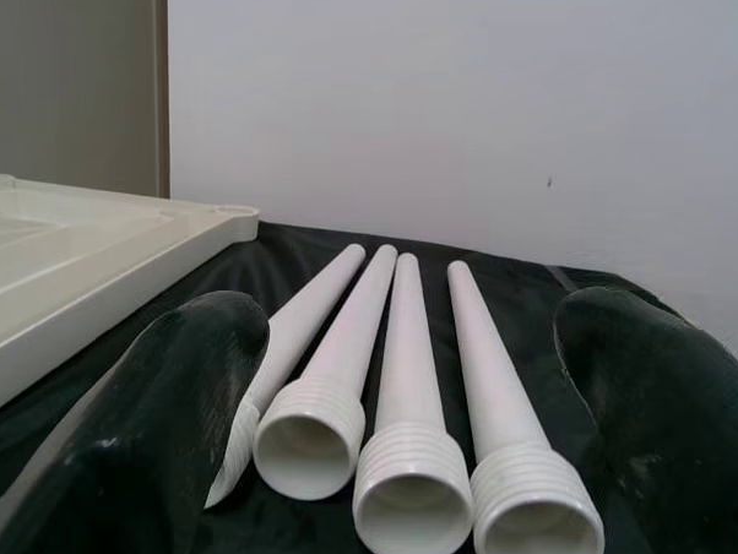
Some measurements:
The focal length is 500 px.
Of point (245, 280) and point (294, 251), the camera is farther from point (294, 251).
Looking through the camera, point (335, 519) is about 0.19 metres away.
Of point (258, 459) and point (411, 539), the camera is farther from point (258, 459).
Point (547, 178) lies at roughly 0.65 metres from the camera.
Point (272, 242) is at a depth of 0.57 metres.
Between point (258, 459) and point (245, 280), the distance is 0.26 metres.
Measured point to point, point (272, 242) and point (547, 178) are 0.37 metres apart.
